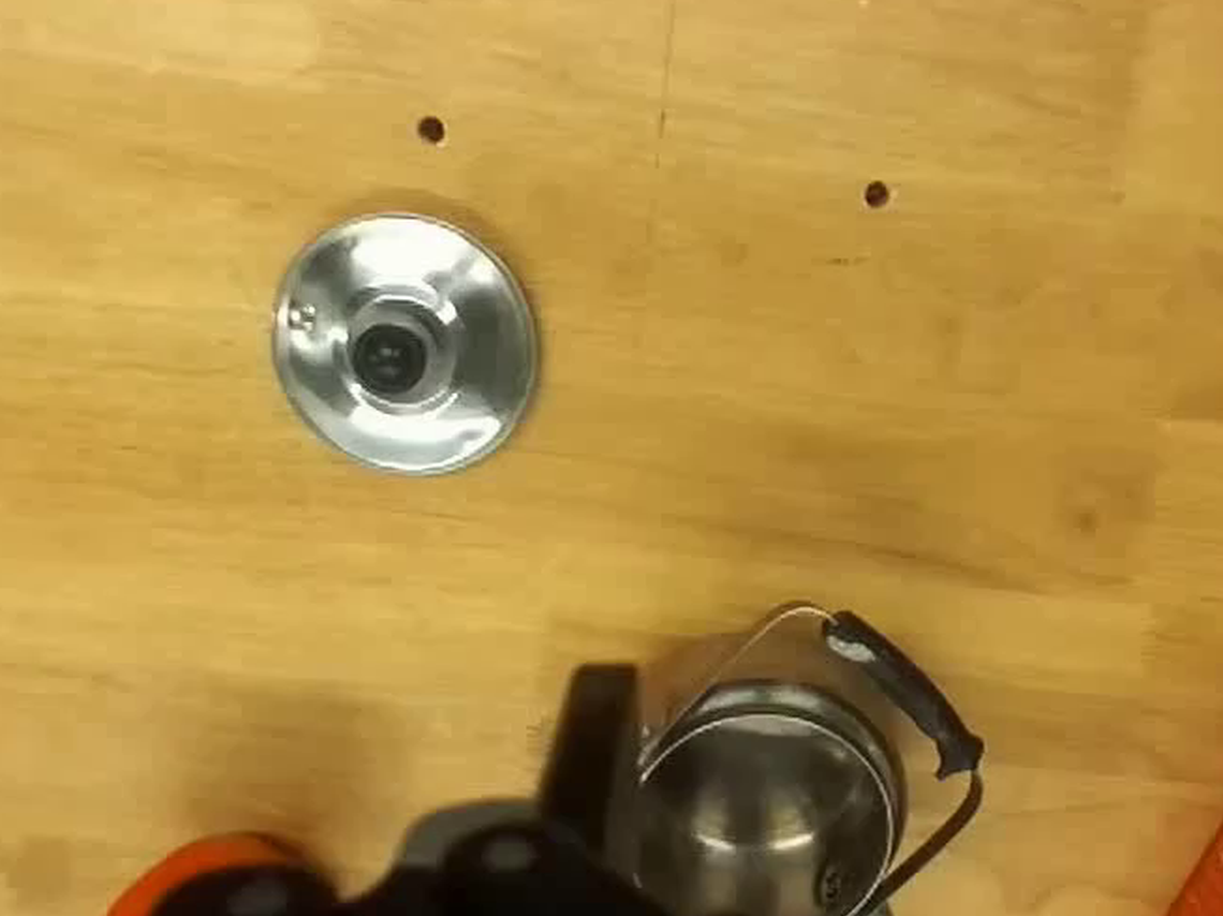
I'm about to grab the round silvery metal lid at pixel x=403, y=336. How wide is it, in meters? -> About 0.095 m.
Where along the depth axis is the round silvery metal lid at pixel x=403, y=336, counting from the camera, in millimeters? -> About 482 mm.
